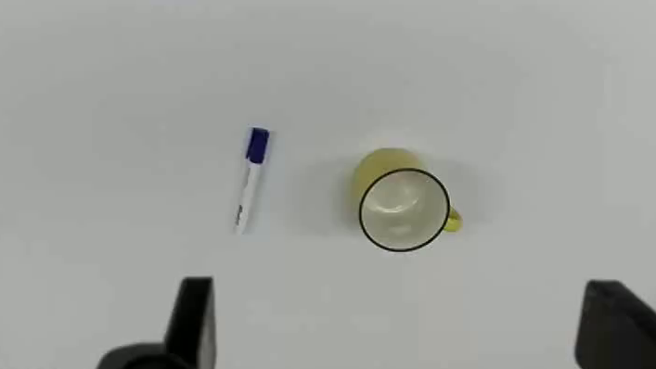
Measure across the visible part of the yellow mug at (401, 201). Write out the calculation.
Physical span ~ 11.6 cm
Opposite edges: (377, 150), (422, 246)
Span in pixels = sqrt((422 - 377)**2 + (246 - 150)**2) = 106 px
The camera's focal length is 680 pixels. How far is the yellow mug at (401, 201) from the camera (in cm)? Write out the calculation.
Distance from the camera = focal length * physical span / span in pixels = 680 * 11.6 / 106 = 74.4 cm
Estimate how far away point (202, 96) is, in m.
0.743
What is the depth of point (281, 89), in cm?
74.2
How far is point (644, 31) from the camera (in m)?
0.724
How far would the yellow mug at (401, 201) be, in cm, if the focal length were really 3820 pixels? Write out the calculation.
Distance from the camera = focal length * physical span / span in pixels = 3820 * 11.6 / 106 = 418.0 cm
